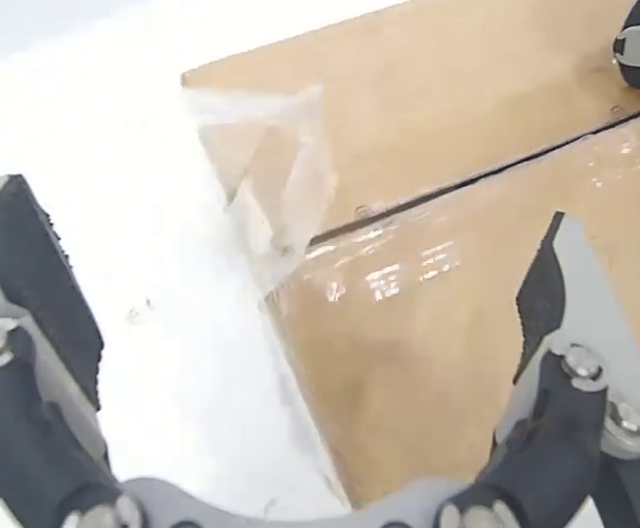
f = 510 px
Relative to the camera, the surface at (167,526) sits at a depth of 64 millimetres.
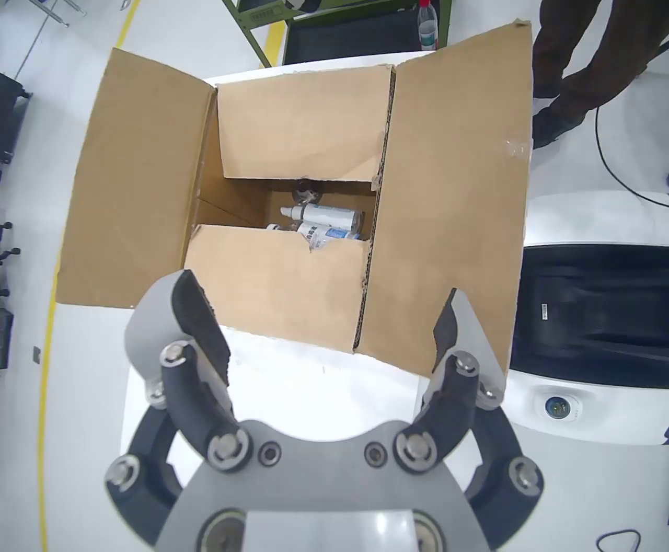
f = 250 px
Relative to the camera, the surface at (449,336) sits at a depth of 103 millimetres.
